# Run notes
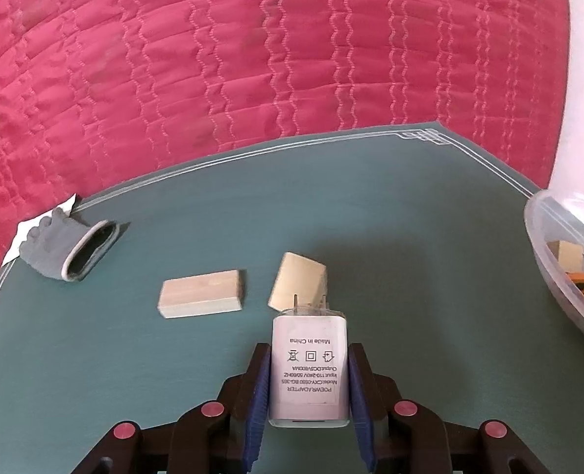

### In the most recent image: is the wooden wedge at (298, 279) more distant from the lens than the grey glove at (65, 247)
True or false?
False

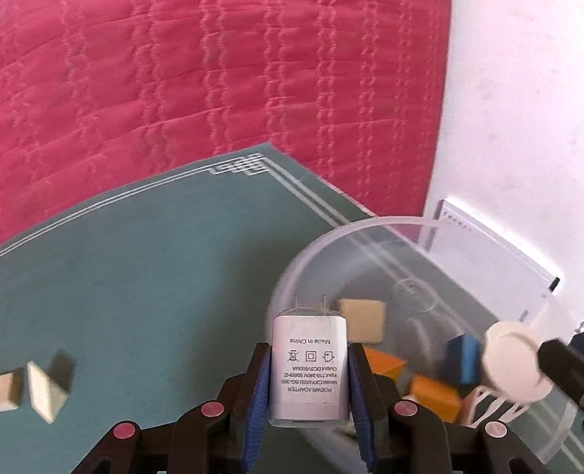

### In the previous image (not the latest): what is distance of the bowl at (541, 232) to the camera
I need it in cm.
About 17.8cm

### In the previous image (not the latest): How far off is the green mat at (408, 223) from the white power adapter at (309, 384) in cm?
About 20.1cm

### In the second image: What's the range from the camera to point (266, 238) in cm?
About 29.4cm

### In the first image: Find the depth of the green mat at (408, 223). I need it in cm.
About 26.0cm

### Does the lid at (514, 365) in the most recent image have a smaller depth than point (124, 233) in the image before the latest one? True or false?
True

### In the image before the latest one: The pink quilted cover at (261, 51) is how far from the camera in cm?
About 38.7cm

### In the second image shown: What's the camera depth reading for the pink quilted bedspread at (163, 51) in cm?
About 34.7cm

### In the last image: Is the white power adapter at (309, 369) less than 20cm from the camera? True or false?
True

